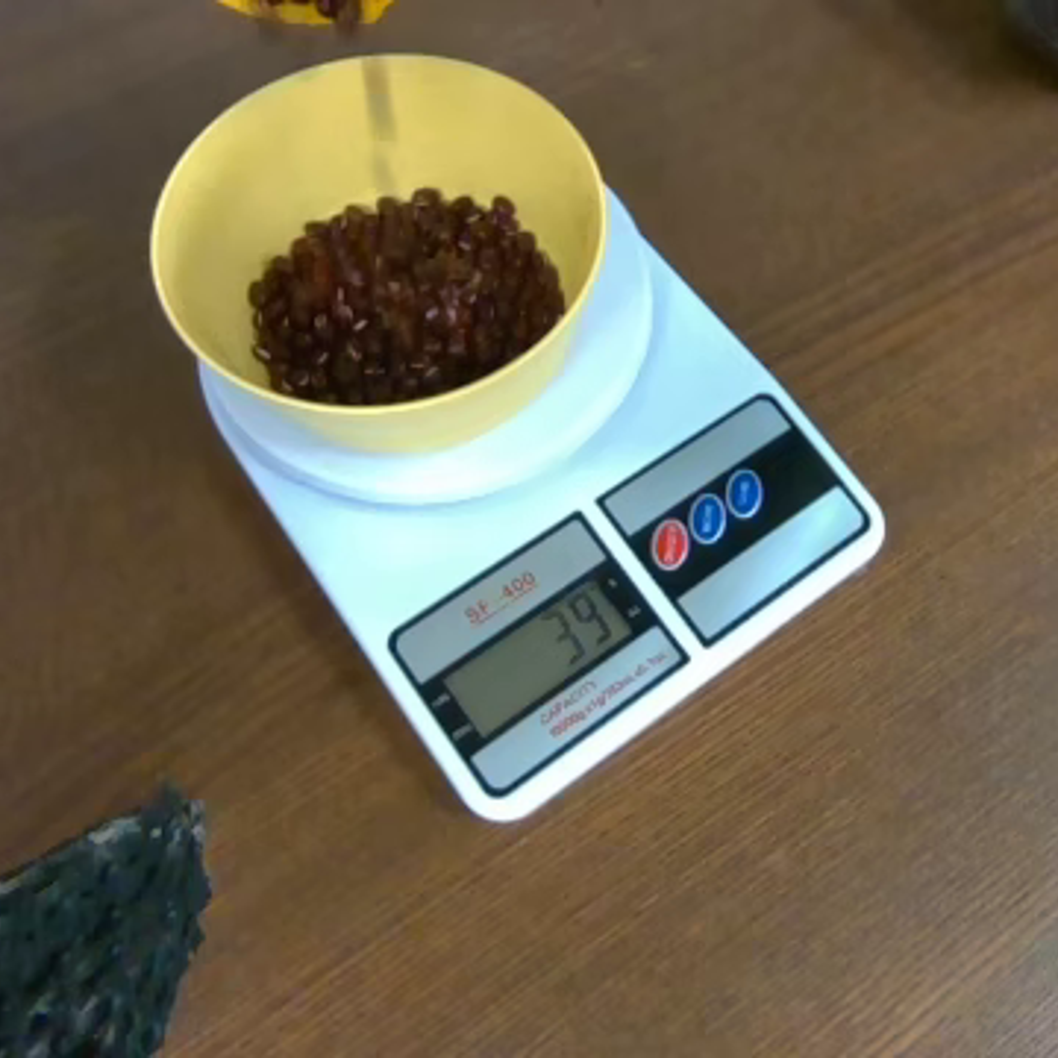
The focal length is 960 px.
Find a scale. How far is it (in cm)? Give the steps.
Position in the image: (556, 562)
Edge pixels: (338, 609), (739, 342)
Apparent size = sqrt((739 - 338)^2 + (609 - 342)^2) = 482 px
Real size ≈ 15.1 cm
Distance from the camera = focal length * real size / apparent size = 960 * 15.1 / 482 = 30.1 cm
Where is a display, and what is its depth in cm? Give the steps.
Position in the image: (577, 630)
Edge pixels: (462, 709), (612, 605)
Apparent size = sqrt((612 - 462)^2 + (709 - 605)^2) = 183 px
Real size ≈ 5.2 cm
Distance from the camera = focal length * real size / apparent size = 960 * 5.2 / 183 = 27.3 cm
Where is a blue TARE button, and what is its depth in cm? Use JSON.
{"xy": [747, 486], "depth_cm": 29.9}
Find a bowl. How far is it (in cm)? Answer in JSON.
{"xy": [295, 157], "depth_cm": 28.3}
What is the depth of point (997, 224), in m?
0.37
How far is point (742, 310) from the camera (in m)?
0.35
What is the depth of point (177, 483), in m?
0.31
